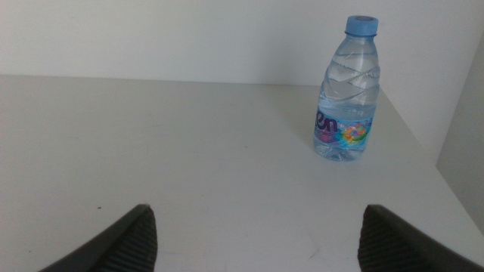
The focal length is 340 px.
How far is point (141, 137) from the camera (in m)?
0.47
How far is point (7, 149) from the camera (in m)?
0.44
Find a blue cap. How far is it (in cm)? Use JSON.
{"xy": [361, 24], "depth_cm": 34.4}
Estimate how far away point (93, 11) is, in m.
0.58
